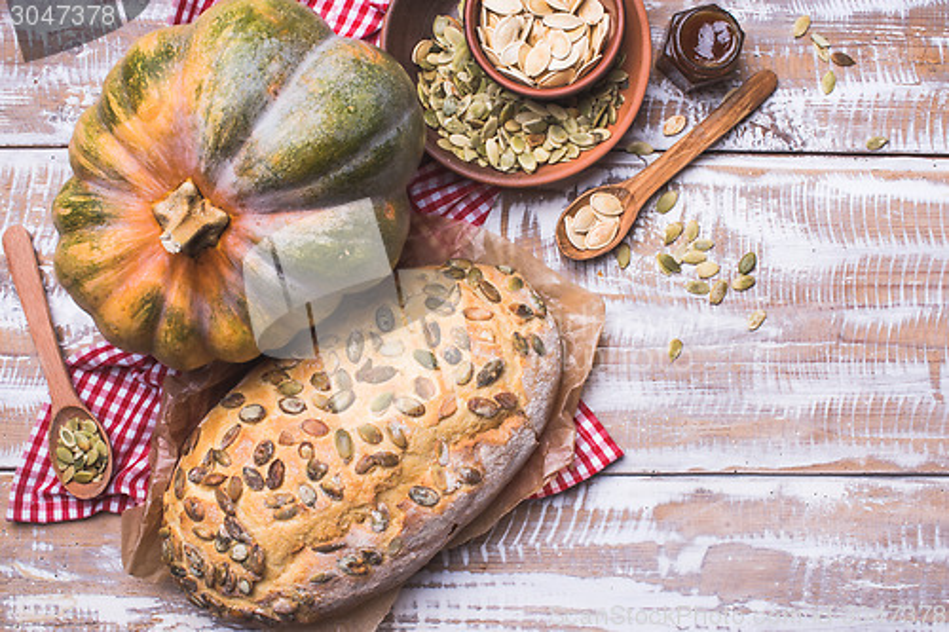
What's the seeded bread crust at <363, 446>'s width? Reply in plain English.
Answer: Around 13.8 cm, I'd say.
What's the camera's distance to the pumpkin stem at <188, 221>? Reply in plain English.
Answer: It's 64.0 cm away.
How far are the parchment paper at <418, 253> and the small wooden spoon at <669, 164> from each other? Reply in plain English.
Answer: Somewhere around 16.0 cm.
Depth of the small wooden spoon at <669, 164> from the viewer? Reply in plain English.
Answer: Close to 77.3 cm.
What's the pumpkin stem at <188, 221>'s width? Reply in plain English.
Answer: Just about 3.4 cm.
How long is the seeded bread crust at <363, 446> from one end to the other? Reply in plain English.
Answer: Somewhere around 25.0 cm.
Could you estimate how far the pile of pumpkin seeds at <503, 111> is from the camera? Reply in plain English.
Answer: Roughly 75.5 cm.
